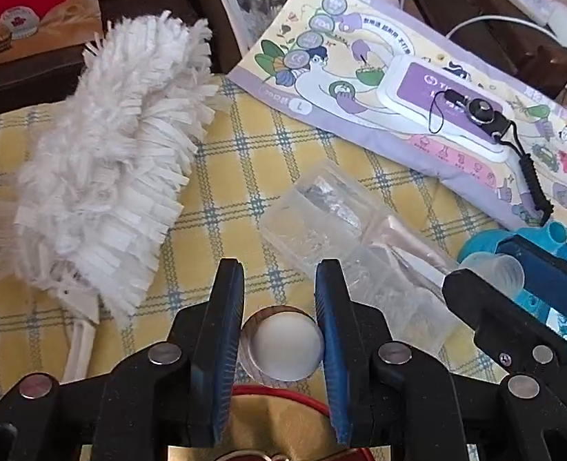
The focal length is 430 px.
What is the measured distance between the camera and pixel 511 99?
31.7 centimetres

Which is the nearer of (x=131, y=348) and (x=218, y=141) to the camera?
(x=131, y=348)

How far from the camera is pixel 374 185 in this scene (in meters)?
0.285

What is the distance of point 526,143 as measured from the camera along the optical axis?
29.6 cm

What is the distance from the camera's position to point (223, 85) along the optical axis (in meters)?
0.295

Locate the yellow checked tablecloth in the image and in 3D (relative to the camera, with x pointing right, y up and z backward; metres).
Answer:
(239, 161), at (-0.029, 0.045, -0.275)

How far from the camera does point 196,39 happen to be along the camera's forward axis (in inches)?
9.63

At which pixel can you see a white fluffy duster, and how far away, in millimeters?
(116,148), 200 millimeters

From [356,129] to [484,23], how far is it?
377mm

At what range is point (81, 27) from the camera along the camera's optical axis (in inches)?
19.14

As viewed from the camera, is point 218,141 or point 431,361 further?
point 218,141

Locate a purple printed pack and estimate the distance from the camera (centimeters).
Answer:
(419, 105), 28.6 centimeters

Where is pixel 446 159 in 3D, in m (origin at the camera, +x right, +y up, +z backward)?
(0.114, 0.046, -0.278)

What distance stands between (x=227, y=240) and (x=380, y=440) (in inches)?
7.42

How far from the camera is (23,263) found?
17.1 cm

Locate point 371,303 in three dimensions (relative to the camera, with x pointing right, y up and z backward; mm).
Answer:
(49, -42, -232)

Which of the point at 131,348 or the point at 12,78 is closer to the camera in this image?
the point at 131,348

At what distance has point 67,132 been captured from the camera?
0.188 meters

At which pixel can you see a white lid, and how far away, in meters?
(281, 335), 0.107 meters

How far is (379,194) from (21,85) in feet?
1.637

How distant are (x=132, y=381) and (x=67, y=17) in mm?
557
